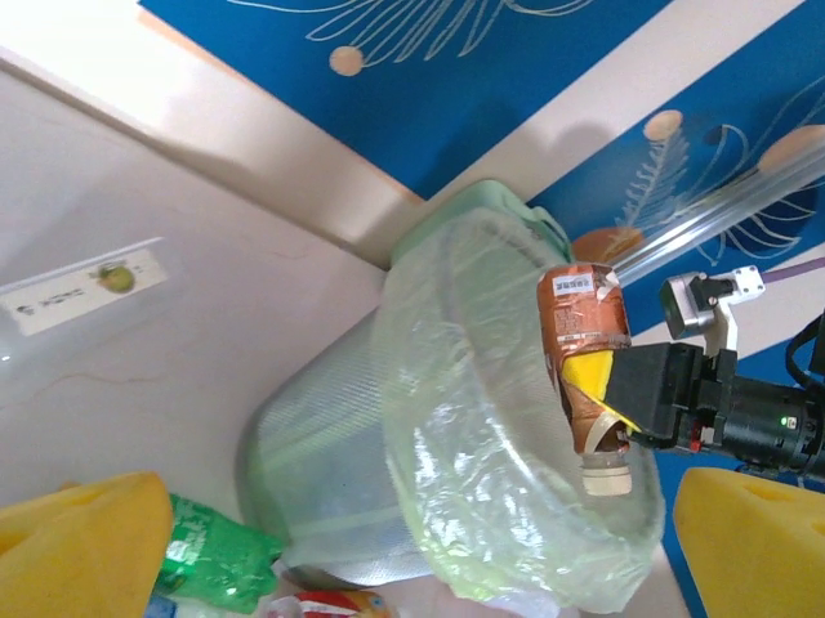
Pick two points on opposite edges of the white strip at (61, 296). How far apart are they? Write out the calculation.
Real span ≈ 12.0 cm
Endpoints: (8, 314), (160, 264)
Span in the image = √((160 − 8)² + (314 − 264)²) = 160 px
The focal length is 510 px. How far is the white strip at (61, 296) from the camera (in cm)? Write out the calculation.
Distance from the camera = focal length × real span ÷ span in the image = 510 × 12.0 ÷ 160 = 38.2 cm
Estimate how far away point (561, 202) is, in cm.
79.6
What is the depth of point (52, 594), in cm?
6.6
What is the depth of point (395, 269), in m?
0.369
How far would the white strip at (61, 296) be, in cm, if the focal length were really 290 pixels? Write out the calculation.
Distance from the camera = focal length × real span ÷ span in the image = 290 × 12.0 ÷ 160 = 21.8 cm
